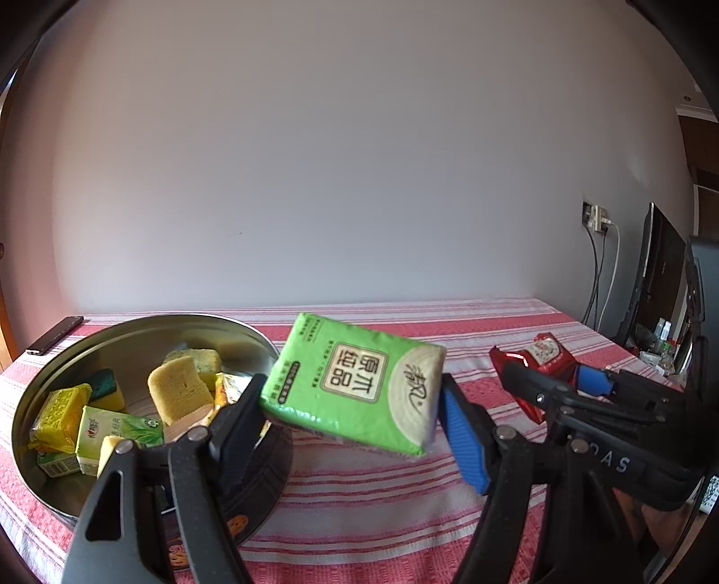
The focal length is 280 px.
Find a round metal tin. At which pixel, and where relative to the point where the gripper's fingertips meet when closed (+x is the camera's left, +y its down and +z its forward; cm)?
(144, 333), offset (23.6, -0.5, 11.8)

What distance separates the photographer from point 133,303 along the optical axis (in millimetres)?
430

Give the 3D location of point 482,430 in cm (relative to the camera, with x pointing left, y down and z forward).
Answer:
(-4.1, 3.8, 7.2)

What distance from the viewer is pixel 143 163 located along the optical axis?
0.344 metres

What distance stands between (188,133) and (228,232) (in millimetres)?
208

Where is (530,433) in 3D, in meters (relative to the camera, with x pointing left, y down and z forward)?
(-0.167, 0.117, 0.196)

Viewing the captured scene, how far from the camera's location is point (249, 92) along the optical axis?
342 millimetres

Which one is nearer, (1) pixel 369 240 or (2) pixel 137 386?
(2) pixel 137 386

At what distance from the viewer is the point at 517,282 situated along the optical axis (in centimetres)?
57.6

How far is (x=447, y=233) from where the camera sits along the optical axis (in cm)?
50.1

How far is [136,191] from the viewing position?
0.360m

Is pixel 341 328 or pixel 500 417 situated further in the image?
pixel 500 417

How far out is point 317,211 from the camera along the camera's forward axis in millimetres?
446

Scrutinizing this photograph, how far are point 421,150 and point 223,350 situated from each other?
457mm

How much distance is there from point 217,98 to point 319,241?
33.6 centimetres

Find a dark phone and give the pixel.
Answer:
[54,335]

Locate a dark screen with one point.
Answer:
[656,279]

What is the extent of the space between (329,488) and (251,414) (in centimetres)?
11.4

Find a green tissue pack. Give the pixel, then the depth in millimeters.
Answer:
(355, 382), 99 millimeters

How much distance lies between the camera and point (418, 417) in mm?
90

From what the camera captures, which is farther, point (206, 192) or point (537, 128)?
point (537, 128)
